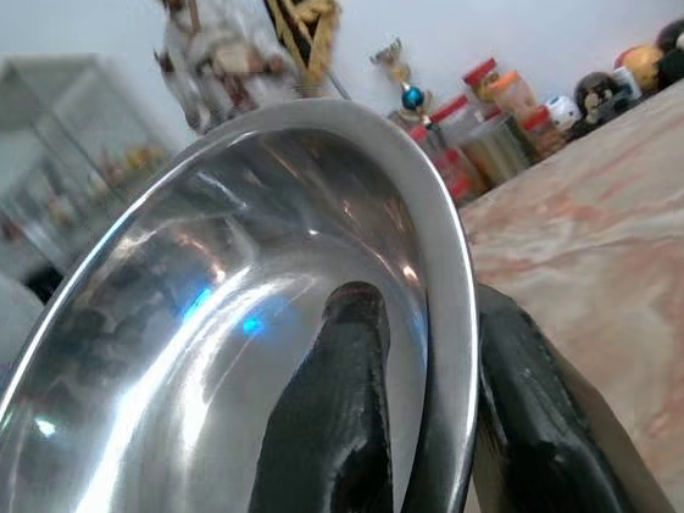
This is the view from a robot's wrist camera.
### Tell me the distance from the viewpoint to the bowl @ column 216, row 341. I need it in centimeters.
~18.1 cm

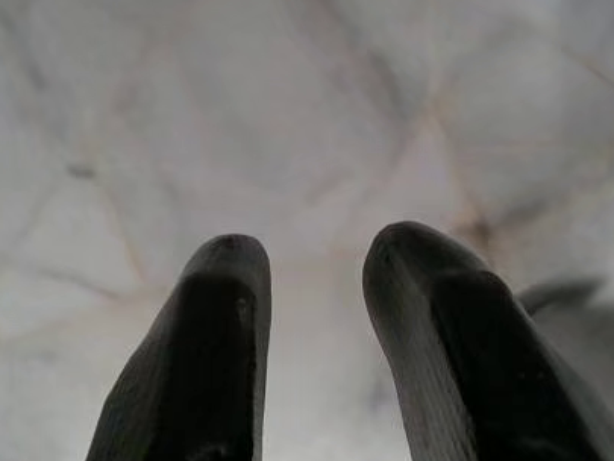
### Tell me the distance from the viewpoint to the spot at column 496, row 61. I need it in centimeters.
~69.6 cm

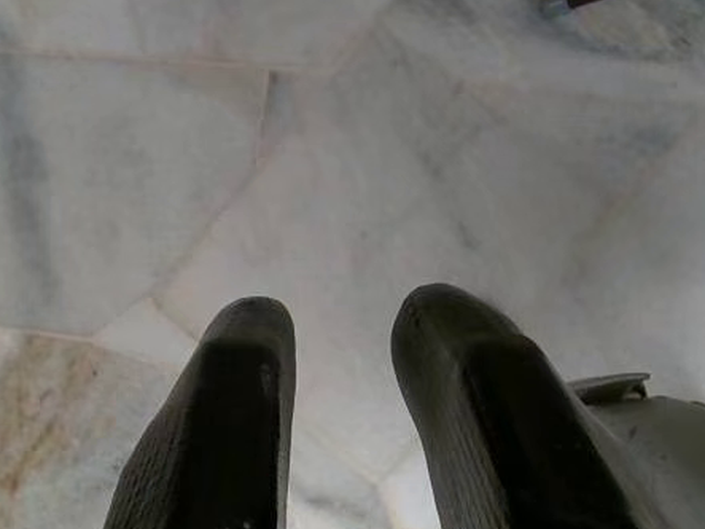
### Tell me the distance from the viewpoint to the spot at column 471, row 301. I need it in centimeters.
~9.3 cm

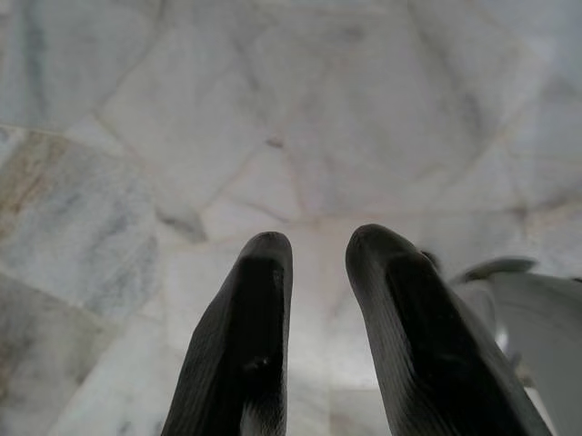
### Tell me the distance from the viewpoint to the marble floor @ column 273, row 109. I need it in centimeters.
~72.8 cm

